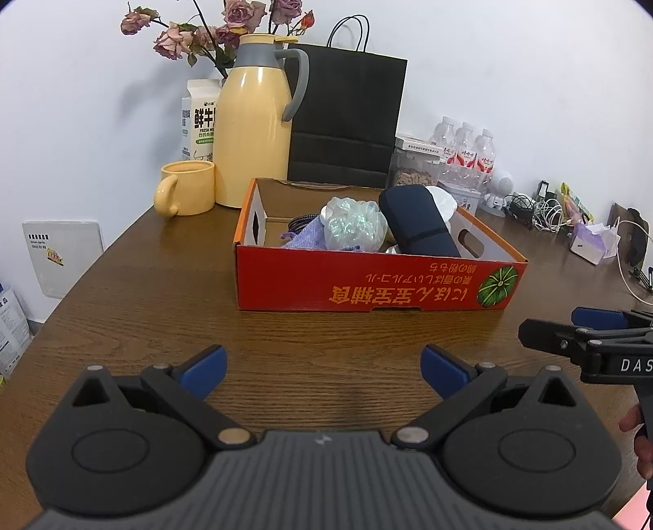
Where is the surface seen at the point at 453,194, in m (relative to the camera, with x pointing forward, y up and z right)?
(0.652, 0.181, 0.300)

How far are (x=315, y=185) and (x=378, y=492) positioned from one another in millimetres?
447

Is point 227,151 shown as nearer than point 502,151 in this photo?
Yes

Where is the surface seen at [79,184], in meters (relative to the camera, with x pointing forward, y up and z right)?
(0.679, 0.270, -0.749)

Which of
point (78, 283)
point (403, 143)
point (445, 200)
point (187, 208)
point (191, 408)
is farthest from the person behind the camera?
point (403, 143)

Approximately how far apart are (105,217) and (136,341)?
0.760m

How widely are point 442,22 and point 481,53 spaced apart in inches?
5.36

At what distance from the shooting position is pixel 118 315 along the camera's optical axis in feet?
0.818

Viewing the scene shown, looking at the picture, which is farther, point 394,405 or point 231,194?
point 231,194

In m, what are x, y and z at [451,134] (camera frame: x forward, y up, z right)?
(0.687, 0.358, 0.332)

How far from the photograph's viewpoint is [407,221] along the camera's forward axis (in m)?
0.326

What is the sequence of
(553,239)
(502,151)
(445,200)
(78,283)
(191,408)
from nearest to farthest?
(191,408), (78,283), (445,200), (553,239), (502,151)

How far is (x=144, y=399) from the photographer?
0.259 ft

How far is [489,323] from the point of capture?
315 mm

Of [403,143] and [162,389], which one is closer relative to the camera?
[162,389]

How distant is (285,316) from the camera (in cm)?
28.8

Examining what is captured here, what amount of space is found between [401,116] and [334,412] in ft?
2.331

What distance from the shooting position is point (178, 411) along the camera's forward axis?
2.59 inches

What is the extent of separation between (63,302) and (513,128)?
41.36 inches

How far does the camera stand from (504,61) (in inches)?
22.96

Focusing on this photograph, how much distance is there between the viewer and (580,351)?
0.122m

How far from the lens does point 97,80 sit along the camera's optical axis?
1.746 ft

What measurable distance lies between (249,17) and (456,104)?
55.2 centimetres
